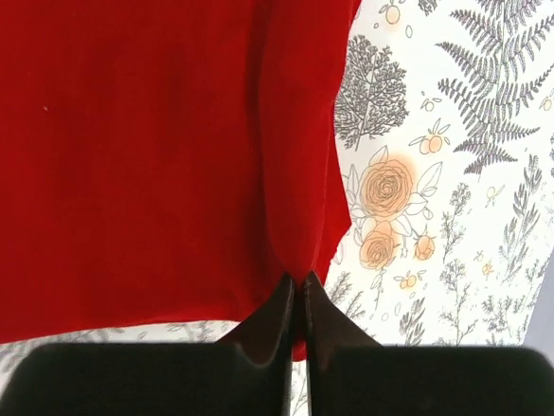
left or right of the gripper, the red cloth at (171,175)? Looks like left.
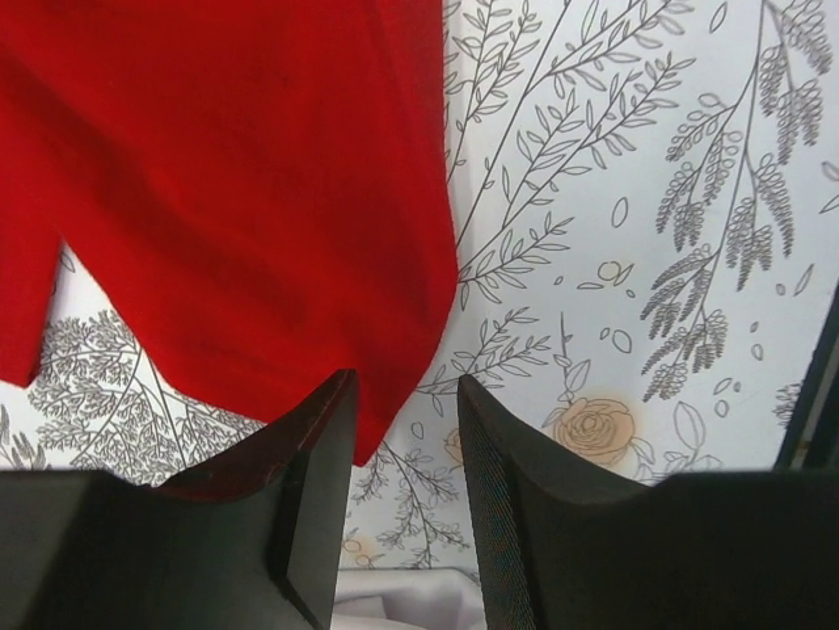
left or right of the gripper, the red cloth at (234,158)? Looks like left.
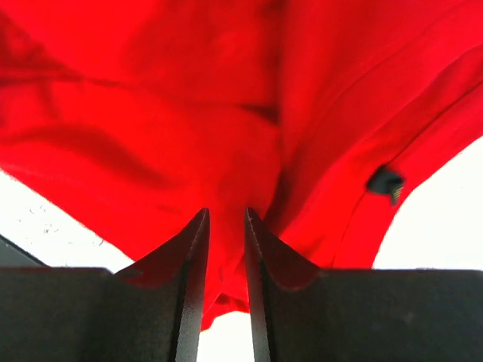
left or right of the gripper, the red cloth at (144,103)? Looks like left.
